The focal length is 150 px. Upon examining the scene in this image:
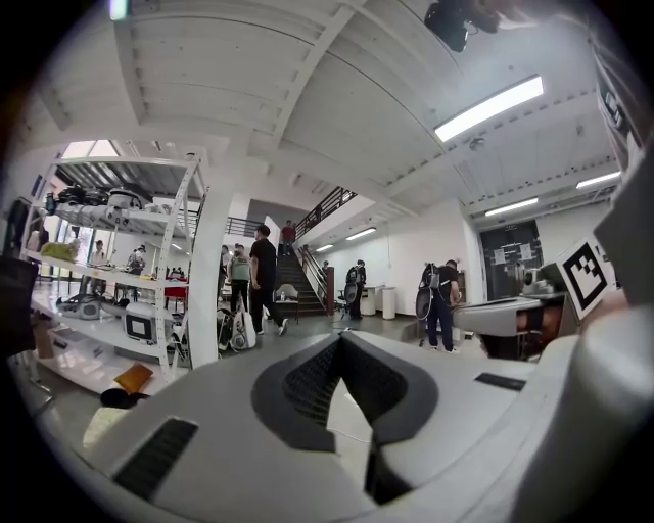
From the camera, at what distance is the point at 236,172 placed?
4.088 feet

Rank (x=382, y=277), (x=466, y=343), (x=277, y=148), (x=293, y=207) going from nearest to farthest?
1. (x=277, y=148)
2. (x=466, y=343)
3. (x=382, y=277)
4. (x=293, y=207)

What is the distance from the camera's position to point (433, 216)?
9.252ft

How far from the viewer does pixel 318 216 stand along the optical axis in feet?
16.568

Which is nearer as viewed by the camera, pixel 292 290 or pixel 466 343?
pixel 466 343

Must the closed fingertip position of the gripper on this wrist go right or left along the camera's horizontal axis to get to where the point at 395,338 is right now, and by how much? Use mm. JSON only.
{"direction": "right", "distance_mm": 976}

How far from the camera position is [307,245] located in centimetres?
542.3

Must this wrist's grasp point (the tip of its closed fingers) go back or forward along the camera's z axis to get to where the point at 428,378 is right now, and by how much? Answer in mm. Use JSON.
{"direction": "back", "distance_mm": 60}

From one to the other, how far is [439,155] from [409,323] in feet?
9.352

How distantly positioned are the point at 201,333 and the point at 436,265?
3.557 metres

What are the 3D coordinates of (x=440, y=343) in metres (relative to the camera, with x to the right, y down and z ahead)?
(1.520, 1.250, 1.808)

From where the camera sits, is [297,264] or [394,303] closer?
[394,303]

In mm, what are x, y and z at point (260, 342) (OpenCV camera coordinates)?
(-914, 1034, 1623)

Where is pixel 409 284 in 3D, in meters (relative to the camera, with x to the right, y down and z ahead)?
(1.617, 0.594, 3.186)

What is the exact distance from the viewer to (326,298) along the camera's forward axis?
364.5cm

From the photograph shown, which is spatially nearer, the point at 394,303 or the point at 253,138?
the point at 253,138

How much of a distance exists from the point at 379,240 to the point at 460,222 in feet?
6.623

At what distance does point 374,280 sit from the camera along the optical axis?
158.75 inches

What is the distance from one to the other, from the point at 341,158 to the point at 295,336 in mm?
2535

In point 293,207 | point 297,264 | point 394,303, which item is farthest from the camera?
point 293,207

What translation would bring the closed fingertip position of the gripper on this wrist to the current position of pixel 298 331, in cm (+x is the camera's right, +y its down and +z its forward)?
(-57.3, 108.7, 210.0)

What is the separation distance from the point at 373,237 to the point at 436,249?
180.9 centimetres

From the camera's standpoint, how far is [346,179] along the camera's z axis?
2076 millimetres

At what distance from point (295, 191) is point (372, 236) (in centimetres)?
467.9

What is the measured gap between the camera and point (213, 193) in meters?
1.108

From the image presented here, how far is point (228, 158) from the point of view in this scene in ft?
3.916

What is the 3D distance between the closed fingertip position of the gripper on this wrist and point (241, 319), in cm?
181.6
